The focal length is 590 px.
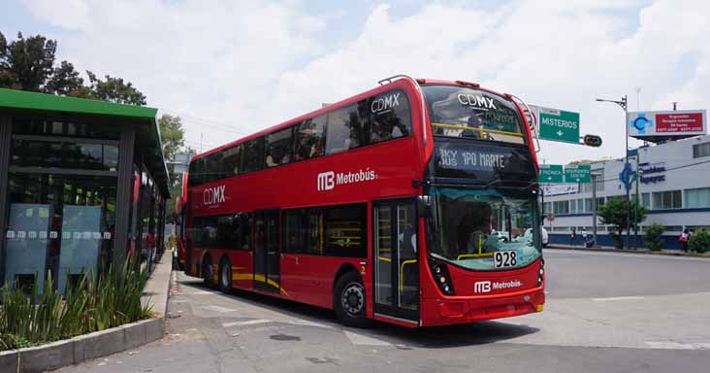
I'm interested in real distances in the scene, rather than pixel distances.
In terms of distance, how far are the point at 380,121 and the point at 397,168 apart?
1054mm

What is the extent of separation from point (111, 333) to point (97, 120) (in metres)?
5.32

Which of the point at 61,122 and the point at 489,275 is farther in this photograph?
the point at 61,122

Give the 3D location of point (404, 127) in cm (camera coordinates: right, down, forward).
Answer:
(80, -94, 941)

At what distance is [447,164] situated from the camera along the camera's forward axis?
9070 mm

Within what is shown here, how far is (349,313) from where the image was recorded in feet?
34.7

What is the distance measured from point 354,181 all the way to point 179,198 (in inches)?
676

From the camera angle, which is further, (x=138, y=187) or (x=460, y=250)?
(x=138, y=187)

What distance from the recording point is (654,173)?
50562 millimetres

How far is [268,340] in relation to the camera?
913 centimetres

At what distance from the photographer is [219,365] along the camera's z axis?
7.38 metres

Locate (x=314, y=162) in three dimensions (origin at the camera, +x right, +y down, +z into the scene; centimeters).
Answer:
(-81, -48, 1181)

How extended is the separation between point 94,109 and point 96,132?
104cm

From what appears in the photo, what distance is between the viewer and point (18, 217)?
11250mm

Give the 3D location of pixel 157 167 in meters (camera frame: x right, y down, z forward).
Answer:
(-6.64, -0.64, 19.70)

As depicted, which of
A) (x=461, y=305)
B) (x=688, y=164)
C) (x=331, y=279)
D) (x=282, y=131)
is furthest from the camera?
(x=688, y=164)

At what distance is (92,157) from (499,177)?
7.89 meters

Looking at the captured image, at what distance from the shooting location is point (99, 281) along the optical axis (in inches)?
335

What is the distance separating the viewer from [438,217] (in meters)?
8.87

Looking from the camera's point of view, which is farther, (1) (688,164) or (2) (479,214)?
(1) (688,164)

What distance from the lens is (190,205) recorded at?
63.8 feet

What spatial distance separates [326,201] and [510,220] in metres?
3.59

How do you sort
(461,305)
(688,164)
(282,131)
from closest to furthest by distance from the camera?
(461,305)
(282,131)
(688,164)
